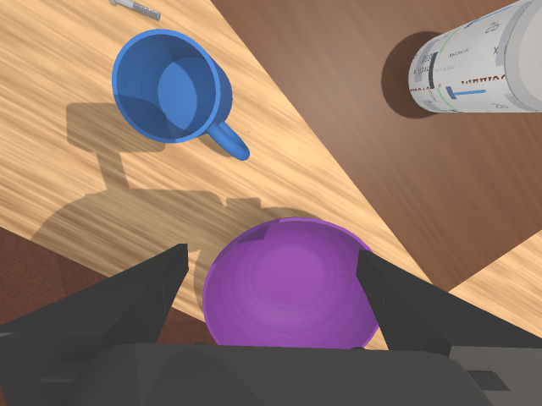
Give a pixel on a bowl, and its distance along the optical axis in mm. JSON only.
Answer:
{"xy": [289, 288], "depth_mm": 333}

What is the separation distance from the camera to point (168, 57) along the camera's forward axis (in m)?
0.247

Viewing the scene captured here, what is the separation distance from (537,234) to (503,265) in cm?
4.7

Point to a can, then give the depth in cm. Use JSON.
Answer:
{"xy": [483, 64], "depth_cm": 17.9}

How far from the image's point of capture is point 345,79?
274 mm

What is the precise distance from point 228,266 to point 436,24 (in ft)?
0.963

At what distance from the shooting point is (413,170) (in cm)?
30.0

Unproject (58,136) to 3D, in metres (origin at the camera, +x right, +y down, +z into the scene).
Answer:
(-0.201, -0.063, 0.283)

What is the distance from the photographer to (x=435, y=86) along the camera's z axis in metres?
0.233

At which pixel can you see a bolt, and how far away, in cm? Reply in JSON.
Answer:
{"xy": [138, 8], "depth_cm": 24.7}

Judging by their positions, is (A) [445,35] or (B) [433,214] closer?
(A) [445,35]

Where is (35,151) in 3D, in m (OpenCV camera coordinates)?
(-0.226, -0.049, 0.286)

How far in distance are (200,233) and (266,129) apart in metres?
0.127

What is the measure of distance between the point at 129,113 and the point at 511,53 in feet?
0.758

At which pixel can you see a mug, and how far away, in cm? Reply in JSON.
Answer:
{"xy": [174, 90], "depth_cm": 27.0}

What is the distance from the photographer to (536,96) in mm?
165

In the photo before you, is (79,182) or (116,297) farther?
(79,182)

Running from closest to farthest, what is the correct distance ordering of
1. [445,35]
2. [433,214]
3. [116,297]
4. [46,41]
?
[116,297] < [445,35] < [46,41] < [433,214]

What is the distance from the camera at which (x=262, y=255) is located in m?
0.319

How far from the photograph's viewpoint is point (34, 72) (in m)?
0.266

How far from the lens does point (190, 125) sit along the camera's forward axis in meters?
0.279
